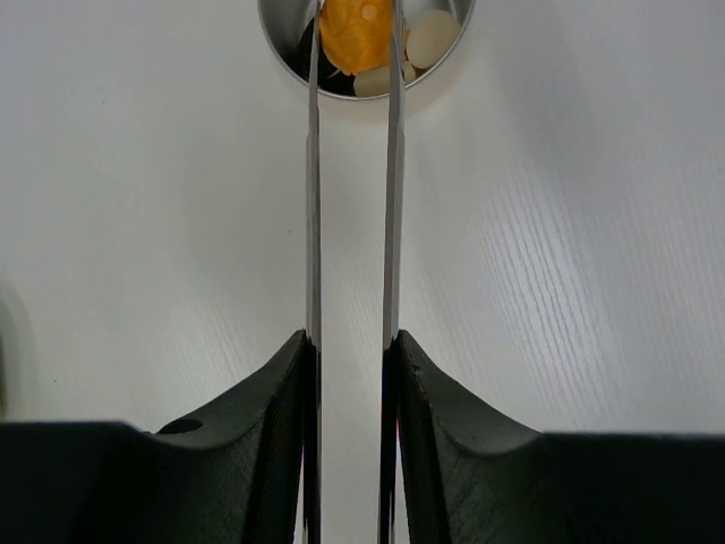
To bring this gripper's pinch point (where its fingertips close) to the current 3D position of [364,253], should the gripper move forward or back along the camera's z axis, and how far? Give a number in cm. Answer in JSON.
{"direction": "forward", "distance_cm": 15.5}

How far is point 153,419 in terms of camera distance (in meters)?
0.346

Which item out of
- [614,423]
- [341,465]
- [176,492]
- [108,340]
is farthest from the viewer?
[108,340]

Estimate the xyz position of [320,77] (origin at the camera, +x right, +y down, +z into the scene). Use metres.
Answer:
(-0.027, -0.127, 0.284)

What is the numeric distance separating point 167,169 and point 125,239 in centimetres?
6.3

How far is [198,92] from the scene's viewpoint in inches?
12.24

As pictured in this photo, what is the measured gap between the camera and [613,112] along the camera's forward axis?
0.270 metres

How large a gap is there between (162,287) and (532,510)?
1.109 feet

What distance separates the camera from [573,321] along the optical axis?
0.940 ft

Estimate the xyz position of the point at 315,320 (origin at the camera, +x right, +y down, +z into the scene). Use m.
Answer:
(-0.032, 0.030, 0.303)

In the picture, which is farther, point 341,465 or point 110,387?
point 110,387

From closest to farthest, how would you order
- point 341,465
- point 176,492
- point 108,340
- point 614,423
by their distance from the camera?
point 176,492 → point 614,423 → point 341,465 → point 108,340

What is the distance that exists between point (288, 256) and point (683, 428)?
0.285 m

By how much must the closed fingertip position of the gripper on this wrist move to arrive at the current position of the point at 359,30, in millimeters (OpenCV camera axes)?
(3, -124, 36)

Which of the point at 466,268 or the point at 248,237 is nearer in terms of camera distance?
the point at 466,268

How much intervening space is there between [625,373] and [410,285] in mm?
150

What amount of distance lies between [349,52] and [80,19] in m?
0.253

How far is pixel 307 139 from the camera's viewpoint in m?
0.300

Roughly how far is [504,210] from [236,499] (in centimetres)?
26.6

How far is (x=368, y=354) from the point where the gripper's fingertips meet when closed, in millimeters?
166

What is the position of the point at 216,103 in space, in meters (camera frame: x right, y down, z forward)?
(-0.102, -0.121, 0.310)

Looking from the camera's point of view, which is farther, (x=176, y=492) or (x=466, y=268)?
(x=466, y=268)

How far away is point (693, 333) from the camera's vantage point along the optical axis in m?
0.276

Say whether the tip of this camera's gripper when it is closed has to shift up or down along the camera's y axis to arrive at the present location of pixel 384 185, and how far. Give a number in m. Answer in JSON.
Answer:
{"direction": "up", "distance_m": 0.081}

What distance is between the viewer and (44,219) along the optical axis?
34.3 centimetres

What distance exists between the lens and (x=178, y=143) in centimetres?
31.8

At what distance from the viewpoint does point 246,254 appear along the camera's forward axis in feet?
1.044
